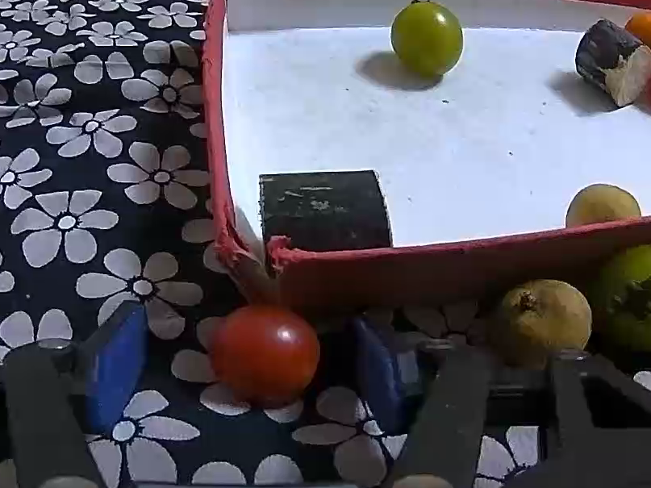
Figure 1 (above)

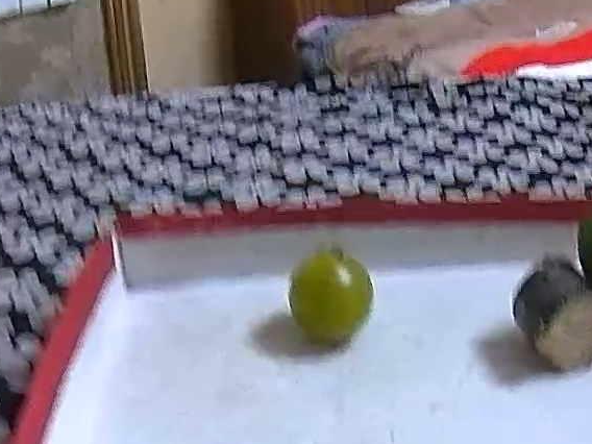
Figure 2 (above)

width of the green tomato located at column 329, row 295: 3.6 centimeters
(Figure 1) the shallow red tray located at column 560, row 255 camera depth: 15.2 centimeters
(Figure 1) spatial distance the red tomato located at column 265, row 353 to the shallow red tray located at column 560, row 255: 8.6 centimeters
